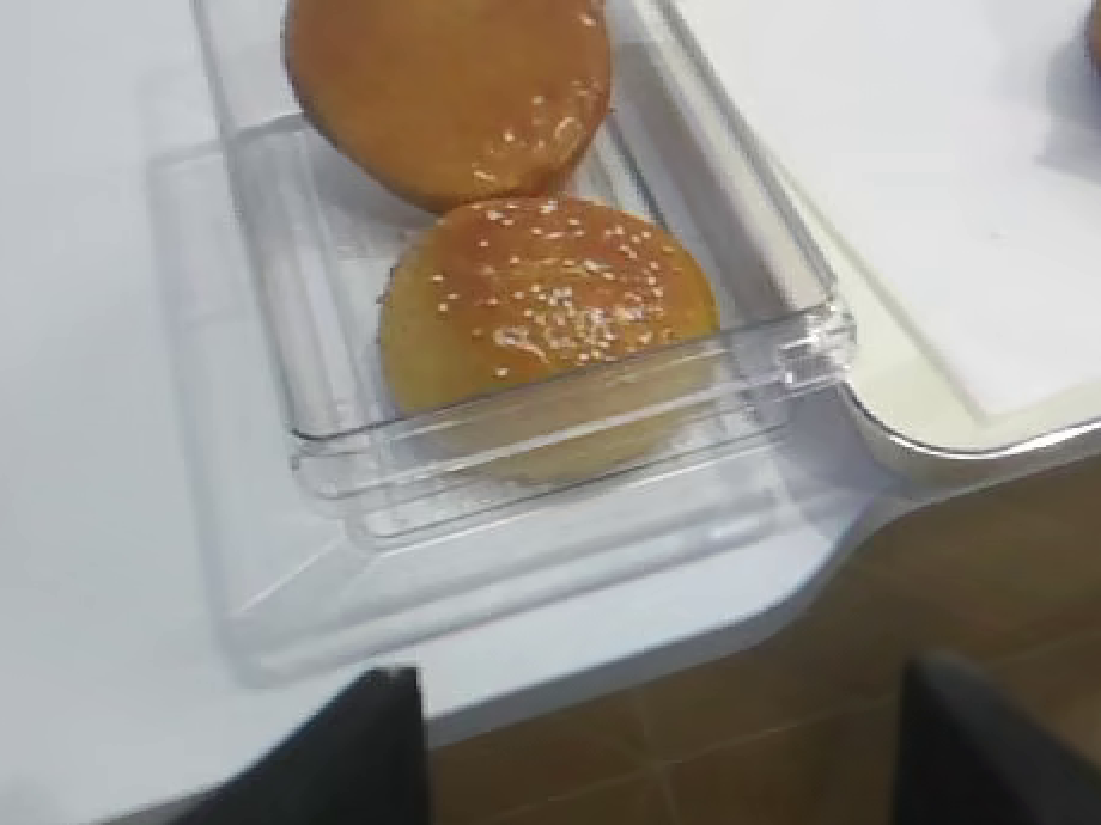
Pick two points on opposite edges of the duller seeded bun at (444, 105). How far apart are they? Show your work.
Physical size: about 9.0 cm
Opposite edges: (302, 105), (606, 105)
Apparent size = 606 - 302 = 304 px
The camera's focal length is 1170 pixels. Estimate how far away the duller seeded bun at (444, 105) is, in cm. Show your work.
Distance from the camera = focal length * physical size / apparent size = 1170 * 9.0 / 304 = 34.6 cm
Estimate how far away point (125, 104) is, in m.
0.41
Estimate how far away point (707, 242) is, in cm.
35.8
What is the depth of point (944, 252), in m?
0.36
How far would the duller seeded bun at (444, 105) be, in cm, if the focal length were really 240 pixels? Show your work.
Distance from the camera = focal length * physical size / apparent size = 240 * 9.0 / 304 = 7.1 cm
